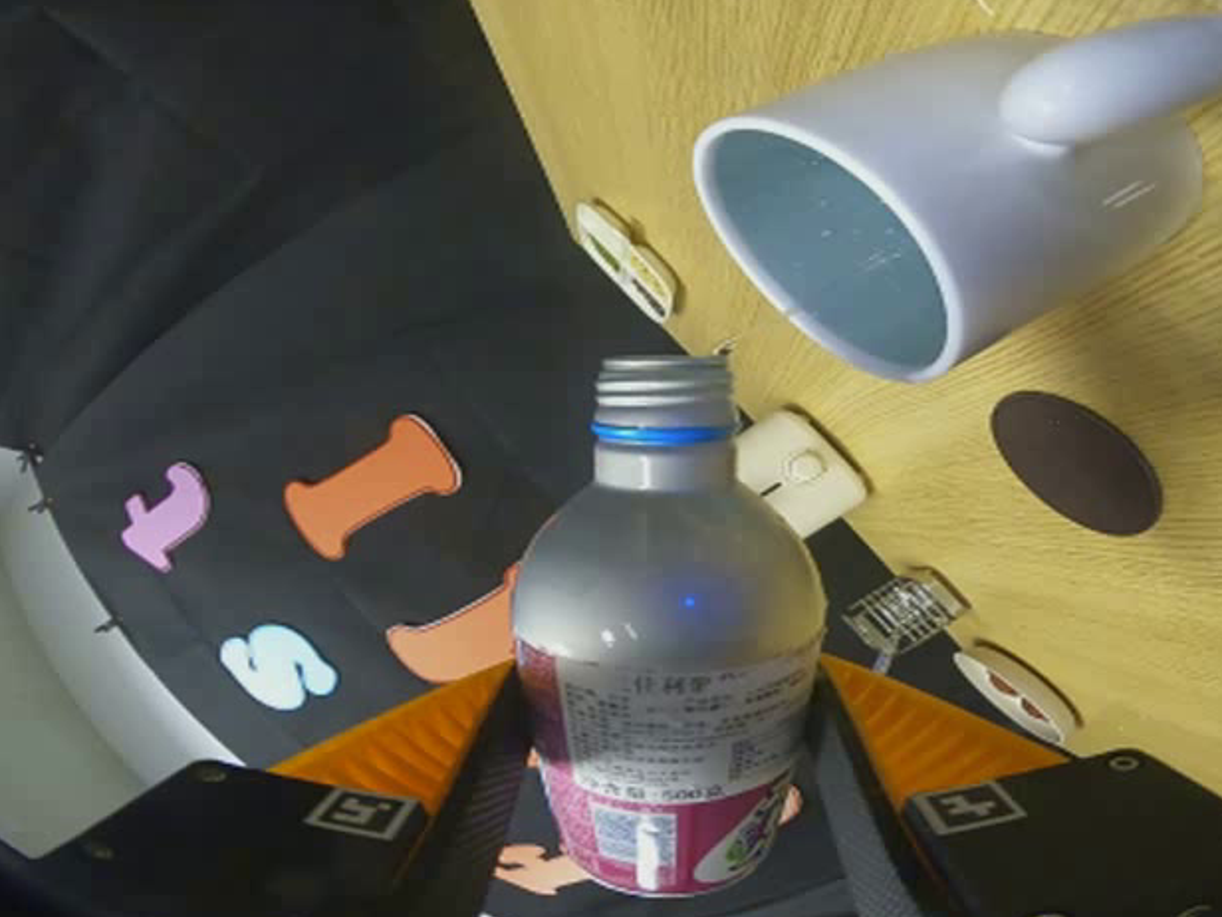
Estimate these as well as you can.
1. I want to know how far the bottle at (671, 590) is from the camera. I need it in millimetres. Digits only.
106
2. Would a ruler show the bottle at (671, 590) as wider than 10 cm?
nope
